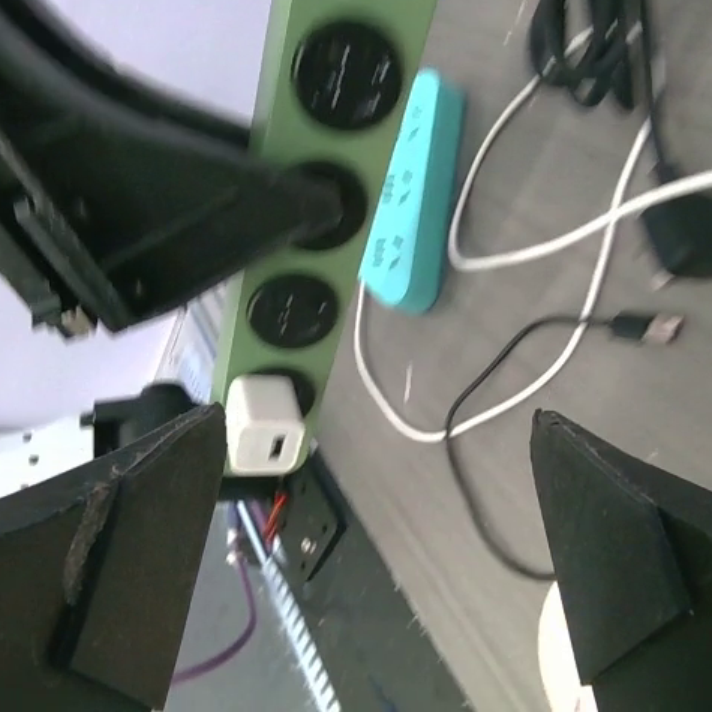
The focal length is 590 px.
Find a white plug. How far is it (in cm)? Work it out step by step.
Position in the image: (267, 423)
Endpoints: (266, 375), (266, 475)
Size in the image = 475 − 375 = 100 px
Physical size ≈ 4.0 cm
Distance from the camera = focal length × physical size / size in the image = 590 × 4.0 / 100 = 23.6 cm
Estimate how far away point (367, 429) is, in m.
0.418
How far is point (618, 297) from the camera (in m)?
0.283
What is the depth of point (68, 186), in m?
0.168
